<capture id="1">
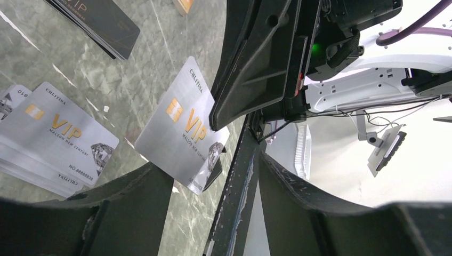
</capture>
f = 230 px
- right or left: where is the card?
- left
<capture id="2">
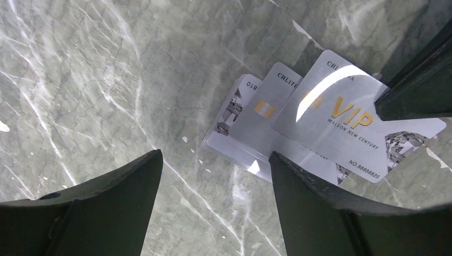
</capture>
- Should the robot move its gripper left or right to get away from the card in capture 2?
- left
